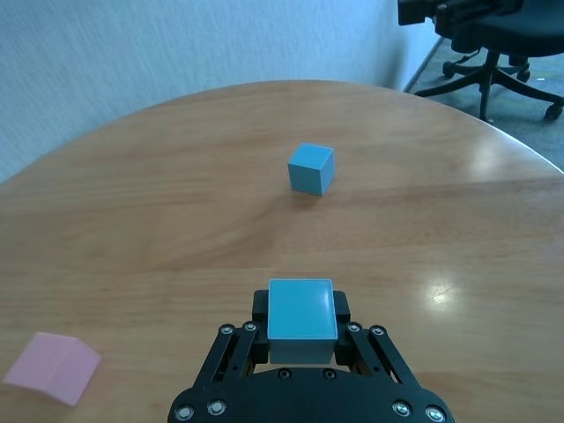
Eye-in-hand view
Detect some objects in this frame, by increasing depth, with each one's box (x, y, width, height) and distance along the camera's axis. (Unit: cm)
pink cube: [4, 332, 96, 73]; 19.6 cm
black office chair: [415, 0, 149, 121]; 116.4 cm

